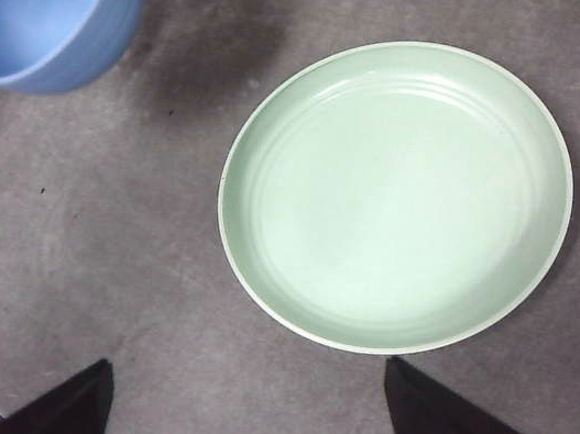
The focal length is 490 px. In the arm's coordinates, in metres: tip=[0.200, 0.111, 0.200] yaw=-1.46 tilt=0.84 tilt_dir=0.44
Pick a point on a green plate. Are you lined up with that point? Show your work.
Green plate: at (396, 193)
Going straight down, the gripper lands at: (355, 429)
Offset right in the image ≈ 0.038 m
Offset up in the image ≈ 0.141 m
Image right, in the arm's axes = (cos(yaw), sin(yaw)) = (cos(-1.46), sin(-1.46)) = (0.111, -0.994)
Image up, in the arm's axes = (-sin(yaw), cos(yaw)) = (0.994, 0.111)
Move = offset right · image right + offset up · image up = 0.038 · (0.111, -0.994) + 0.141 · (0.994, 0.111) = (0.144, -0.022) m
Goal = tip + move = (0.200, 0.111) + (0.144, -0.022) = (0.344, 0.089) m
Distance to move = √(0.144² + (-0.022)²) = 0.146 m
Lined up (within 0.02 m)? 0.146 ≥ 0.02, so no
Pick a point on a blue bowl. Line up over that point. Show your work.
Blue bowl: at (43, 39)
Going straight down, the gripper lands at: (355, 429)
Offset right in the image ≈ -0.181 m
Offset up in the image ≈ 0.252 m
Image right, in the arm's axes = (cos(yaw), sin(yaw)) = (cos(-1.46), sin(-1.46)) = (0.111, -0.994)
Image up, in the arm's axes = (-sin(yaw), cos(yaw)) = (0.994, 0.111)
Move = offset right · image right + offset up · image up = -0.181 · (0.111, -0.994) + 0.252 · (0.994, 0.111) = (0.230, 0.208) m
Goal = tip + move = (0.200, 0.111) + (0.230, 0.208) = (0.430, 0.319) m
Distance to move = √(0.230² + 0.208²) = 0.310 m
Lined up before moving (within 0.02 m)? 0.310 ≥ 0.02, so no
